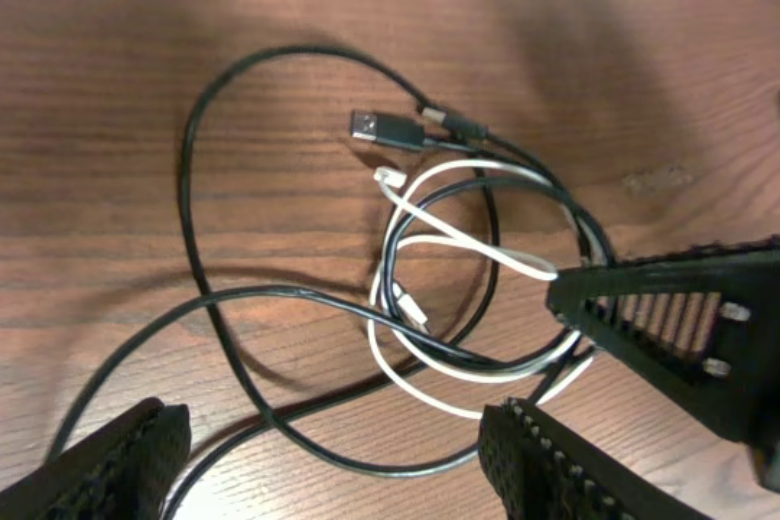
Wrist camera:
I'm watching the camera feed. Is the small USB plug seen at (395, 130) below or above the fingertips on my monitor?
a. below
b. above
b. above
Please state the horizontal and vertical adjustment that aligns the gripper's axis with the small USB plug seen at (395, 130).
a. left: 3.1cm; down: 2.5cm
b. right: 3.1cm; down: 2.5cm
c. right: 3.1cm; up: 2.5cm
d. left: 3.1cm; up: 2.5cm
c. right: 3.1cm; up: 2.5cm
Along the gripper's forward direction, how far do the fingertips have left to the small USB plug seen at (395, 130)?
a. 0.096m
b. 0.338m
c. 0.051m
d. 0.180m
d. 0.180m
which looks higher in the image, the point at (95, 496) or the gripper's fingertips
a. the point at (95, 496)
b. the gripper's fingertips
b. the gripper's fingertips
